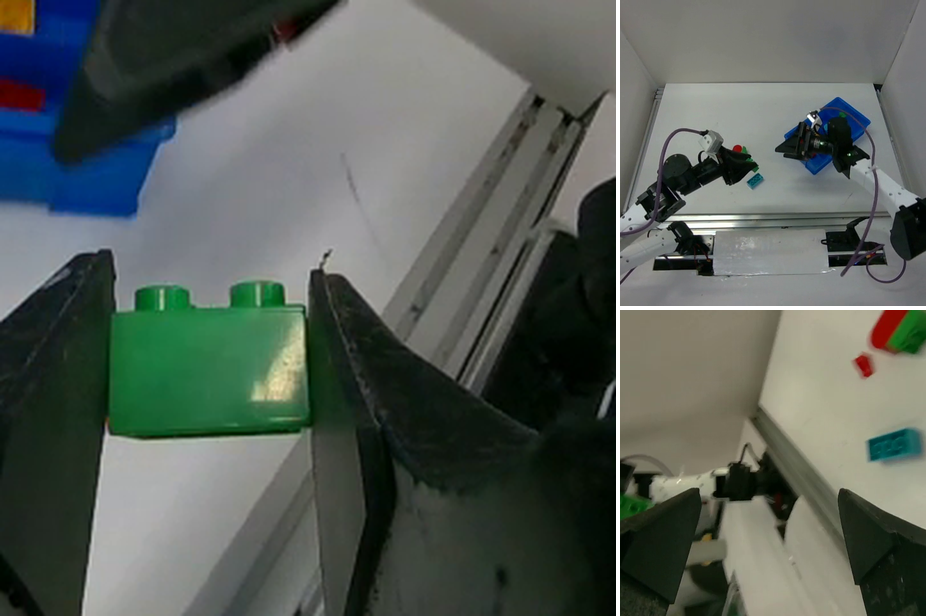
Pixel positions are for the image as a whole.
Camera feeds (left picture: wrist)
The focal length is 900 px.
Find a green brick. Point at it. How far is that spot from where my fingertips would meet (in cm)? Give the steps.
Where the fingertips would meet: pixel (210, 289), depth ≈ 14.9 cm
Green brick: pixel (206, 368), depth ≈ 14.0 cm
Ahead = object depth − fingertip depth = 14.0 − 14.9 = -0.9 cm
Right of the fingertips ≈ 0.0 cm
Down from the fingertips ≈ 1.1 cm
Distance = √(ahead² + right² + down²) = √((-0.9)² + 0.0² + 1.1²) = 1.4 cm
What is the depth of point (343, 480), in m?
0.103
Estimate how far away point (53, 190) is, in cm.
51.5
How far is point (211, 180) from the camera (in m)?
0.589
